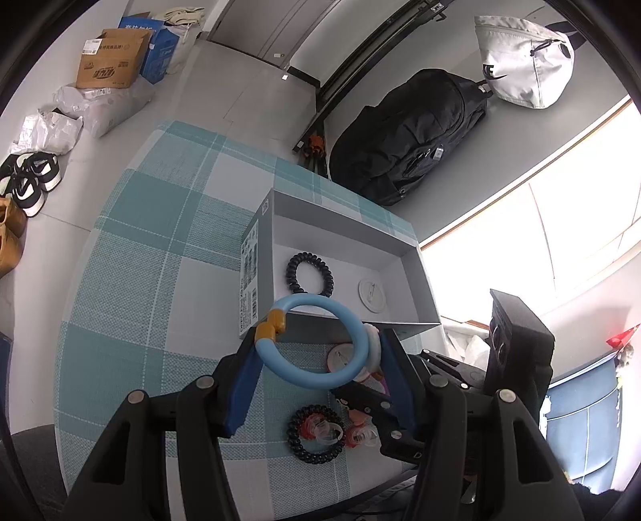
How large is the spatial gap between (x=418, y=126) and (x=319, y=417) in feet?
1.761

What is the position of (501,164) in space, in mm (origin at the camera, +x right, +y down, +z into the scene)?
(379, -228, 374)

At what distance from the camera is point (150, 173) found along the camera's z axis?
176 millimetres

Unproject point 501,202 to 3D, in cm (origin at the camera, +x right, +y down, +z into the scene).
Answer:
(38.5, -15.1, 40.5)

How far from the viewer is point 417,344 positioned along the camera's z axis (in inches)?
11.52

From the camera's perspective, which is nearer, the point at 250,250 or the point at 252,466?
the point at 252,466

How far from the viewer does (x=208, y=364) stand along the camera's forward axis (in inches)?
5.87

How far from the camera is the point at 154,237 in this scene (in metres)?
0.160

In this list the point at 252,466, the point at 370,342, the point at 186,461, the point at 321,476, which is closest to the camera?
the point at 186,461

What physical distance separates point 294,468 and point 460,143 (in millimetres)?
670

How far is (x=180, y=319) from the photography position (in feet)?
0.493

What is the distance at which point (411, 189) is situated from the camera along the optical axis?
1.864 ft

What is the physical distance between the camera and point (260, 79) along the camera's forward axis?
1.362 metres

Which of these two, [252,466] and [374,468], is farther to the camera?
[374,468]

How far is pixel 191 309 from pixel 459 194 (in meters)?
0.544

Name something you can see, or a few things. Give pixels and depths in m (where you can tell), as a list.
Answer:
- black spiral hair tie [309,273]
- checked teal tablecloth [160,249]: 0.161 m
- black backpack [405,132]: 0.448 m
- white round badge [371,295]: 0.278 m
- grey box [417,277]: 0.263 m
- light blue bracelet [317,377]

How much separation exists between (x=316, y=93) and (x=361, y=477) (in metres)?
2.450

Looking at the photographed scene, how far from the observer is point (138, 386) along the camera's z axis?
0.366 feet
